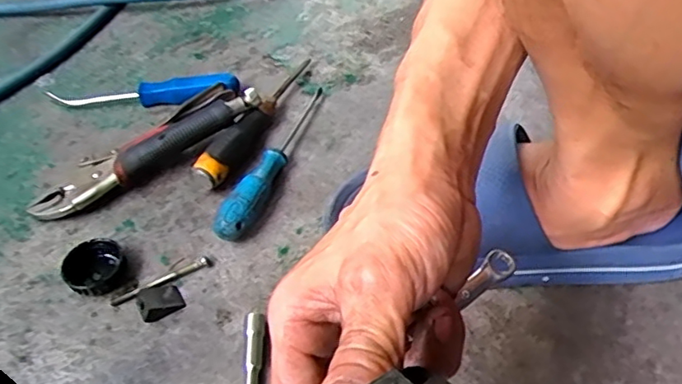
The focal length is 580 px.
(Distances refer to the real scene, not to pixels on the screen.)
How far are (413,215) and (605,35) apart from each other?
0.310 feet

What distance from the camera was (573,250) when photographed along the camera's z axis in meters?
0.41

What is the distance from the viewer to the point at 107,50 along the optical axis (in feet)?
2.17

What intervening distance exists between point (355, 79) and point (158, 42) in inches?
9.27

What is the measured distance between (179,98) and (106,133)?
0.08 metres

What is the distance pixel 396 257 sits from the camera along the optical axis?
0.21 metres

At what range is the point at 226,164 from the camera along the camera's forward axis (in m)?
0.50

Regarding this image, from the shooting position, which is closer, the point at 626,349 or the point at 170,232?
the point at 626,349

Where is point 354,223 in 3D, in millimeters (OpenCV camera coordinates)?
(6, 13, 235)

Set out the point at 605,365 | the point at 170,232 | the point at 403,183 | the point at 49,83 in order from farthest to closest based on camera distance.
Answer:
the point at 49,83 > the point at 170,232 > the point at 605,365 > the point at 403,183

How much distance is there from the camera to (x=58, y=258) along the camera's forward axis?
465 millimetres

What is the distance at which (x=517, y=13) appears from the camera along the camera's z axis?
256 mm

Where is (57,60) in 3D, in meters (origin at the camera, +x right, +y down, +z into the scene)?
(-0.315, -0.146, 0.640)

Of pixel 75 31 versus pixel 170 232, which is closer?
pixel 170 232

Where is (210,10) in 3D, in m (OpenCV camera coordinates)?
(-0.160, -0.223, 0.707)

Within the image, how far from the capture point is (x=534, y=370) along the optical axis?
1.251ft

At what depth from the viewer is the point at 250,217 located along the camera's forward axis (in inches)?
18.06

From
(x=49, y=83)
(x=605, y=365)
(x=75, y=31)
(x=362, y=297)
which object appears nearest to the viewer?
(x=362, y=297)

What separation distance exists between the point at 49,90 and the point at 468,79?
501mm

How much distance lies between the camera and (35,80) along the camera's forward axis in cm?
61.4

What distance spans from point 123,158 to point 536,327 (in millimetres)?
356

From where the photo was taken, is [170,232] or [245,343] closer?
[245,343]

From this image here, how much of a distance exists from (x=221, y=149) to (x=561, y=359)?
31.0cm
